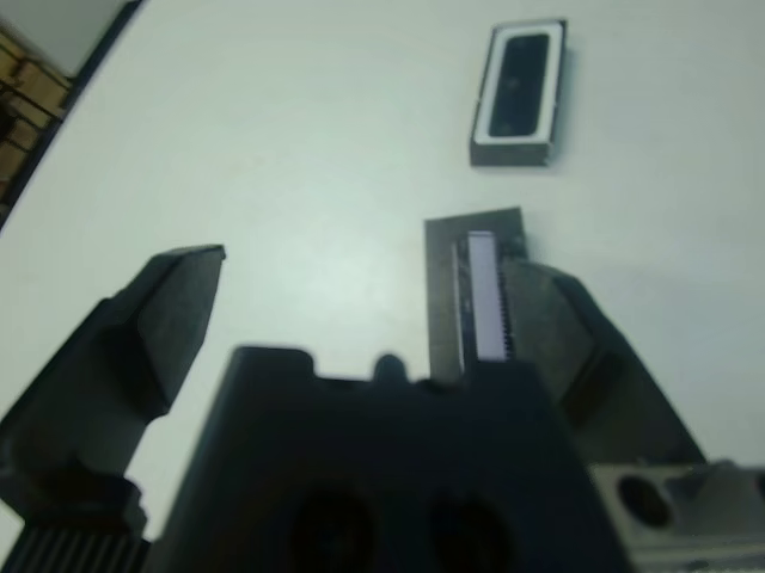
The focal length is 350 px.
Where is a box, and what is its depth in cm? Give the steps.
Position in the image: (484, 114)
Edge pixels: (482, 88), (558, 97)
Size in pixels = sqrt((558 - 482)**2 + (97 - 88)**2) = 77 px
True size ~ 5.0 cm
Depth = focal length * true size / size in pixels = 350 * 5.0 / 77 = 22.7 cm
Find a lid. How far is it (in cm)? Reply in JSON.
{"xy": [473, 282], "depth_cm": 19.3}
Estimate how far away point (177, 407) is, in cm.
26.5
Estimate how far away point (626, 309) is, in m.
0.187
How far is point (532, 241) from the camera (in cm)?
21.6
